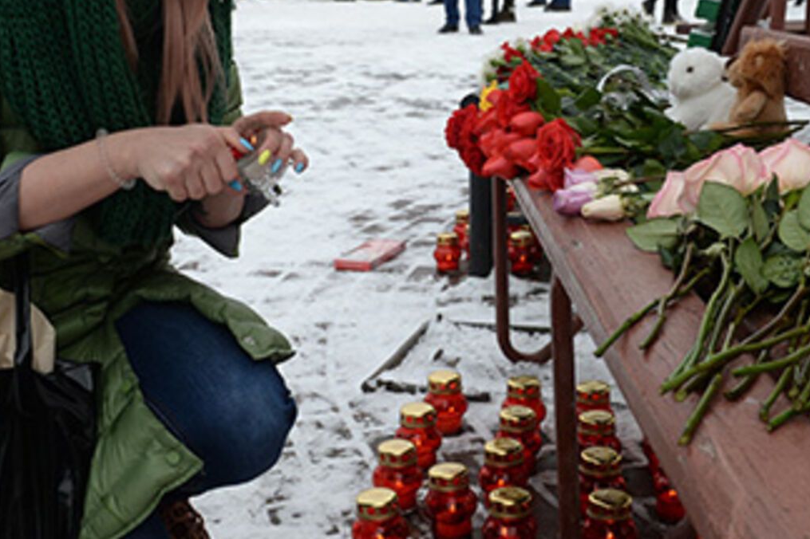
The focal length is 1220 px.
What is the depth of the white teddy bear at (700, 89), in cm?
297.7
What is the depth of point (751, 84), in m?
2.936
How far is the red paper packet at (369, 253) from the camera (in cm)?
458.2
